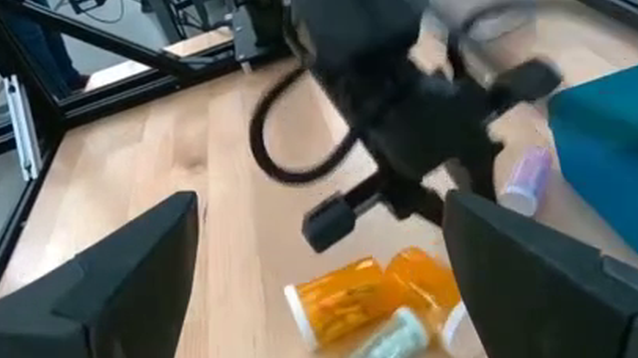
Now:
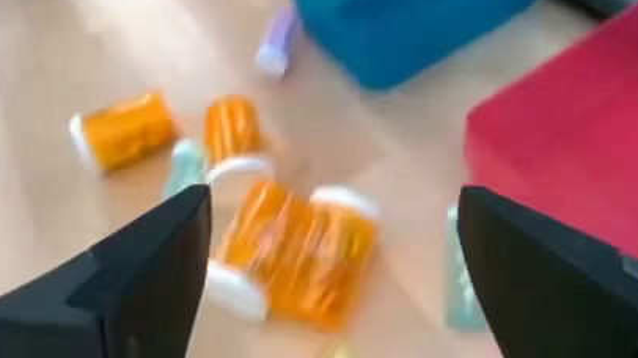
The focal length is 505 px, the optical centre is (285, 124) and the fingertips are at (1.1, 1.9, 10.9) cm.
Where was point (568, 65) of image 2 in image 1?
out of view
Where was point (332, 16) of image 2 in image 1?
[602, 167]
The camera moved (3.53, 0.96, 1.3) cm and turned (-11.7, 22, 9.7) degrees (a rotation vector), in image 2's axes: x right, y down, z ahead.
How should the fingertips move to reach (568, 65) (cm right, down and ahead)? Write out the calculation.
Match in image 1: out of view, so can't triangulate
Depth ~ 30.2 cm
Right of the camera ~ 17.1 cm
Down from the camera ~ -3.6 cm
Offset = (right, down, depth) - fingertips = (17.1, -3.6, 30.2) - (1.1, 1.9, 10.9) = (16.0, -5.5, 19.3) cm
Between the fingers? no
